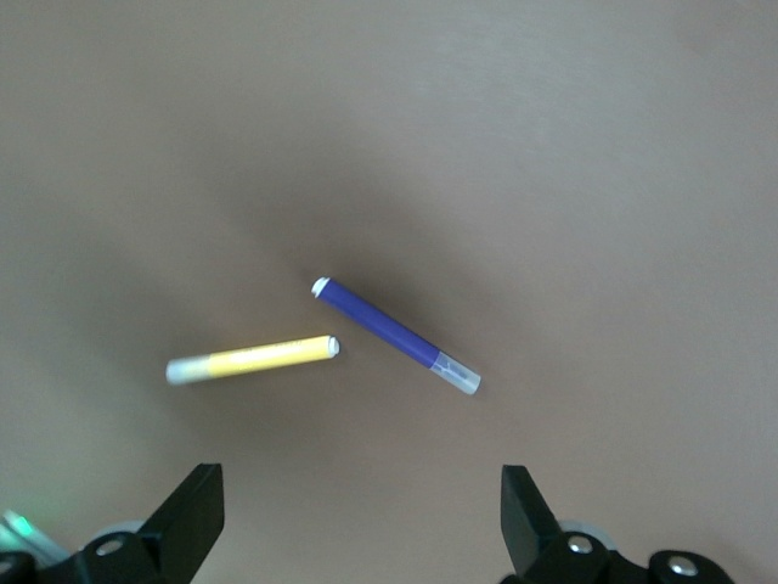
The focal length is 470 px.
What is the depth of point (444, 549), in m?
0.386
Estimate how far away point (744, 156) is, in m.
0.273
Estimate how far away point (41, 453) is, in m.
0.399
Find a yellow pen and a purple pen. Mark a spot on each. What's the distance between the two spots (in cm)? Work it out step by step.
Yellow pen: pixel (187, 370), depth: about 34.6 cm
Purple pen: pixel (328, 291), depth: about 31.8 cm
Gap in the image plane: about 12.3 cm
Depth gap = 34.6 - 31.8 = 2.8 cm
Straight-line distance = sqrt(gap in the image plane^2 + depth gap^2) = sqrt(12.3^2 + 2.8^2) = 12.6 cm
